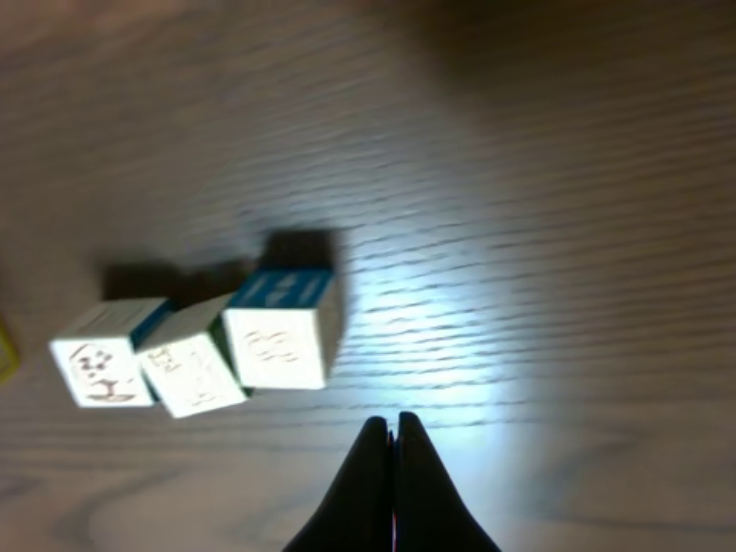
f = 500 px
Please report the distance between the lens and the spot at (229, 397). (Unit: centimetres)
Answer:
17.1 centimetres
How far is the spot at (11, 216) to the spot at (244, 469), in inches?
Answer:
5.5 inches
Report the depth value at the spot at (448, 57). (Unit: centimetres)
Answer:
14.5 centimetres
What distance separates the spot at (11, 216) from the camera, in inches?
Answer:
7.4 inches
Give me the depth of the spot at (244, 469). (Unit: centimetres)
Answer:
22.7 centimetres
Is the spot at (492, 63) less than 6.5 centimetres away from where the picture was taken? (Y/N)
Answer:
N
